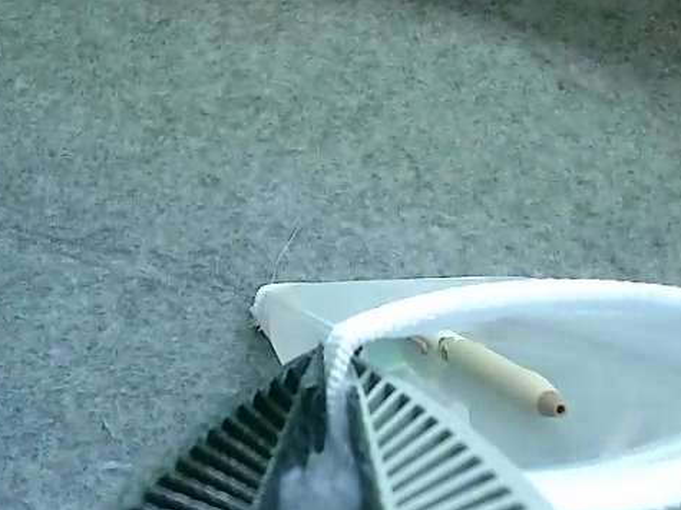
From where the picture was taken, the point at 88,473 is about 30.1 centimeters away.
Of the point at 427,466 and the point at 76,17, the one with the larger depth is the point at 76,17.
Along the camera's viewing axis, the point at 72,440 is 30.6 centimeters out.
The point at 450,151 appears at a camera distance of 40.6 centimeters.
Along the camera's viewing axis, the point at 409,199 is 38.7 centimeters out.
The point at 539,70 is at a depth of 44.3 centimeters.
The distance from the point at 88,473 to the point at 450,151 is 27.1 centimeters.
